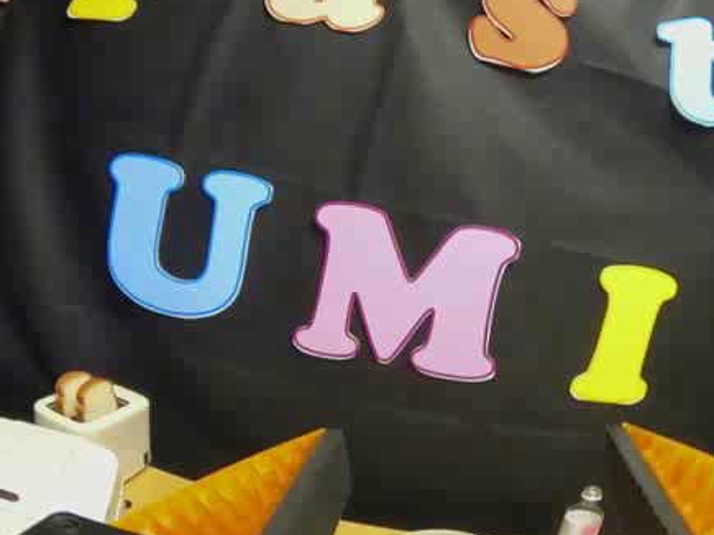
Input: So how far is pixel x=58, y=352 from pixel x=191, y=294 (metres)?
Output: 0.356 m
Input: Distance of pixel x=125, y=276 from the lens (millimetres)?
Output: 963 mm
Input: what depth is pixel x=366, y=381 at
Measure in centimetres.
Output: 93.6 cm
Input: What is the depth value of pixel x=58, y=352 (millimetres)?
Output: 964 mm
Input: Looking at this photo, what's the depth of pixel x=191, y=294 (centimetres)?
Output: 96.2 cm
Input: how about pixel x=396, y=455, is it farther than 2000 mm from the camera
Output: no
